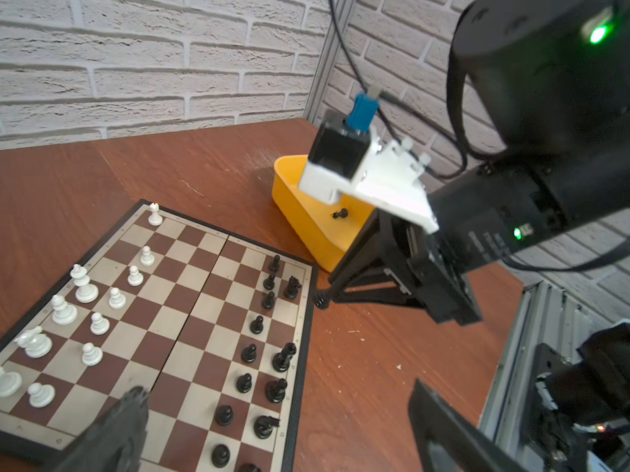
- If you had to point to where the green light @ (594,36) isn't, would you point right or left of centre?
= left
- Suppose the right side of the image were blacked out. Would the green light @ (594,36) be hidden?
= yes
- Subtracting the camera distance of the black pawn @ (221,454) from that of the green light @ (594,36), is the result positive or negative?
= negative
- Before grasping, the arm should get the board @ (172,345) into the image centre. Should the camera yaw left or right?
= left
